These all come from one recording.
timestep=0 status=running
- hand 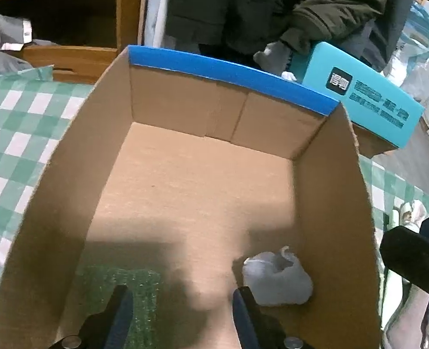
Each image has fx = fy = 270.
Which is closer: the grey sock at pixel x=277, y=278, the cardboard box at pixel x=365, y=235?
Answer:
the cardboard box
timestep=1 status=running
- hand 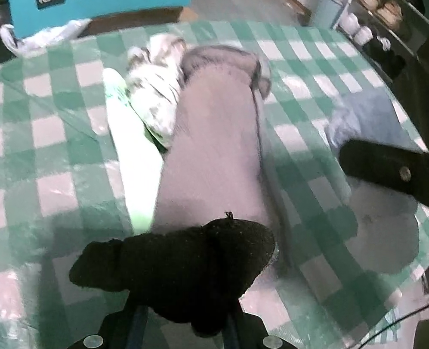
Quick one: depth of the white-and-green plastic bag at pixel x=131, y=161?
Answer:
0.205 metres
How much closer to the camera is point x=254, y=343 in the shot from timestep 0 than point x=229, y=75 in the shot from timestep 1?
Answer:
0.147 metres
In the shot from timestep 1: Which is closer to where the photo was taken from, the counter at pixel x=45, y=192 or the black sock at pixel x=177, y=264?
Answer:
the black sock
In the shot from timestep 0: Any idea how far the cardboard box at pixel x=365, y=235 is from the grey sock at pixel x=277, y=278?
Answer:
0.081 metres
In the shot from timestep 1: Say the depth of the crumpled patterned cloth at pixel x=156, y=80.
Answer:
0.218 metres
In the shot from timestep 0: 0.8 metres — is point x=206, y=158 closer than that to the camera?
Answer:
yes
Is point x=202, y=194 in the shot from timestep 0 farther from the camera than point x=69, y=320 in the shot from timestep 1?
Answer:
yes
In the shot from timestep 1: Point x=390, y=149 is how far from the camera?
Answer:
0.095 metres
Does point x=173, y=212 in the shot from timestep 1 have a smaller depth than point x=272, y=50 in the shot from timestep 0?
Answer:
yes
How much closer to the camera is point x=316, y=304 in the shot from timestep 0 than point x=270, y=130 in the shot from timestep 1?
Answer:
0.080 metres
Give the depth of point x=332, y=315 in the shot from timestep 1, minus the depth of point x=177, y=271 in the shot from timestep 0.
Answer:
-0.058 metres
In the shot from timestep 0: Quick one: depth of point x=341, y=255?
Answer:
0.191 metres
